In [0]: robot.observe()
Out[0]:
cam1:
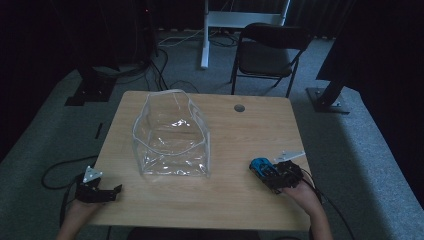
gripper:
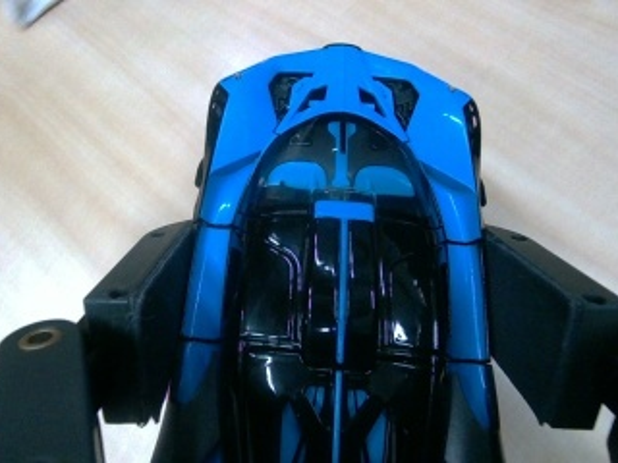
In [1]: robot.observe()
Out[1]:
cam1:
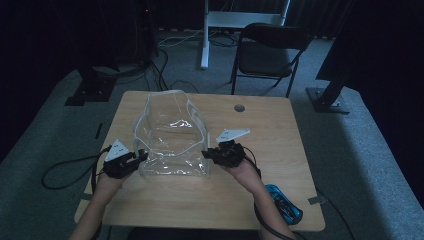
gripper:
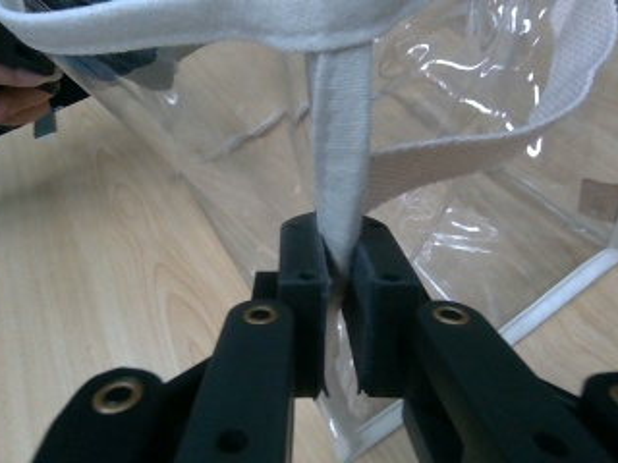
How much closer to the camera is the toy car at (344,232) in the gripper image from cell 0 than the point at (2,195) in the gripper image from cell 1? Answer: 28.0 cm
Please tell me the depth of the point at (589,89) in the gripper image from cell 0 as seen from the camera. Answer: approximately 18.2 cm
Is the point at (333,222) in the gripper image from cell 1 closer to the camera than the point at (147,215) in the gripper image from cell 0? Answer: yes
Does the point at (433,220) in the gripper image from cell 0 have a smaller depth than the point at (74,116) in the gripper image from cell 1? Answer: yes
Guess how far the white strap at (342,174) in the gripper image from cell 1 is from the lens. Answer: approximately 8.7 cm
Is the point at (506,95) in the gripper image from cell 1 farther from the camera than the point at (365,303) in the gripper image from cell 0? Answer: yes
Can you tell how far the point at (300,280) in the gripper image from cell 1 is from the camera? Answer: approximately 7.8 cm
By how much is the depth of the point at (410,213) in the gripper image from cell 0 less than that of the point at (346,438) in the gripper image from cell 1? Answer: 12.9 cm
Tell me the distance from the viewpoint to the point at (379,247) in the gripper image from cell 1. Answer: approximately 9.2 cm
